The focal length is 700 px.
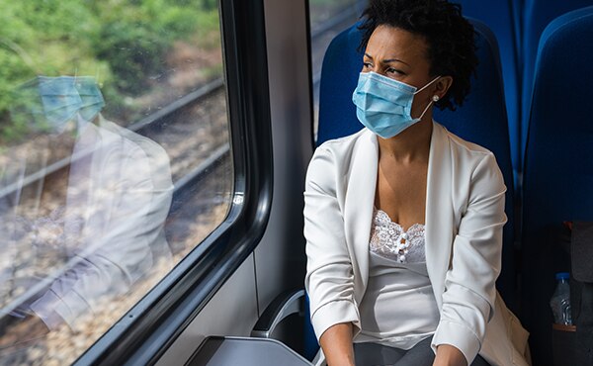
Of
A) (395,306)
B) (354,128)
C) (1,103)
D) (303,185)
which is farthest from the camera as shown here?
(303,185)

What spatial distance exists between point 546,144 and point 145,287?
1.07m

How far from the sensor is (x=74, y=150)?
150 centimetres

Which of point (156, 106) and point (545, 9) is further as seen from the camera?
point (545, 9)

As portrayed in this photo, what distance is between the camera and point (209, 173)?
2014 millimetres

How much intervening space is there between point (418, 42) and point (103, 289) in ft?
2.87

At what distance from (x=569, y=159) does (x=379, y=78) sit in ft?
2.08

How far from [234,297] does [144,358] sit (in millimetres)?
546

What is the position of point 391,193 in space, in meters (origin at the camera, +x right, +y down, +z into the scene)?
(0.22, 0.02, 1.60)

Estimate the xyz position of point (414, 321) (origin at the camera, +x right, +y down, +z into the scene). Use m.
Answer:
(0.27, 0.32, 1.60)

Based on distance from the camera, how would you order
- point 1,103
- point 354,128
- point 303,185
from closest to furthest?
1. point 1,103
2. point 354,128
3. point 303,185

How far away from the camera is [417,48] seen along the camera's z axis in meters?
1.51

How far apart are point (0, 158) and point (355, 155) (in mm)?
776

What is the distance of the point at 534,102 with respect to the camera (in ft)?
5.88

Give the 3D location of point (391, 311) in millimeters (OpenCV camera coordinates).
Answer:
(220, 295, 1604)

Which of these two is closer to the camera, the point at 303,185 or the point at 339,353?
the point at 339,353

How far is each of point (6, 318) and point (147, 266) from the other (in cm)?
45

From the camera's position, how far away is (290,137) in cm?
229

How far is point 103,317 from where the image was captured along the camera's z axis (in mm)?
1481

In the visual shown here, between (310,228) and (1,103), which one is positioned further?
(310,228)

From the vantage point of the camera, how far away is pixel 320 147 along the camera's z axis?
1667 millimetres

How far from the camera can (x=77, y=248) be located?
1.49 metres

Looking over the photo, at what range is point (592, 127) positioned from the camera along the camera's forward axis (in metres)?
1.79
